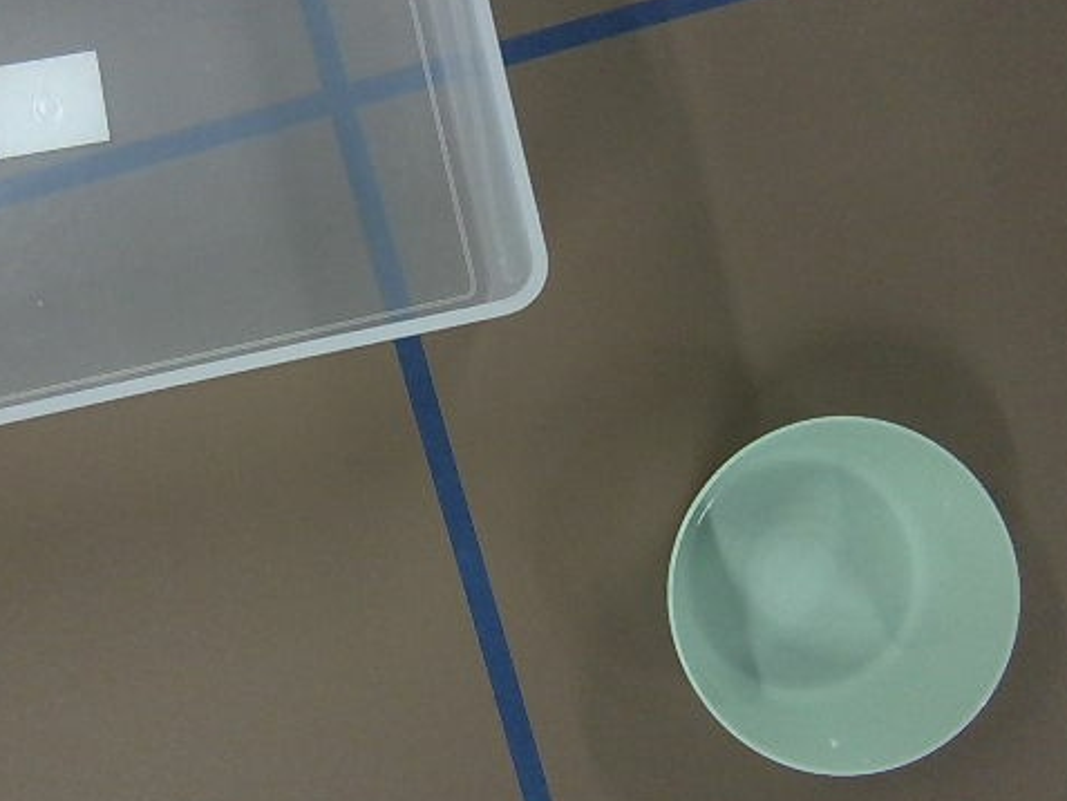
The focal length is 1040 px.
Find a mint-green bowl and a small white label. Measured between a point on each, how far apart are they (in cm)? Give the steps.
Mint-green bowl: at (842, 598), depth ≈ 39.5 cm
Small white label: at (45, 106), depth ≈ 39.5 cm
Offset across the image ≈ 35.6 cm
Depth offset = 39.5 − 39.5 = 0.0 cm
Distance = √(offset across the image² + depth offset²) = √(35.6² + 0.0²) = 35.6 cm
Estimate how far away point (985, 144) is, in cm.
40.1
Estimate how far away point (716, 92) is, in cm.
40.0
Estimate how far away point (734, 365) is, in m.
0.398
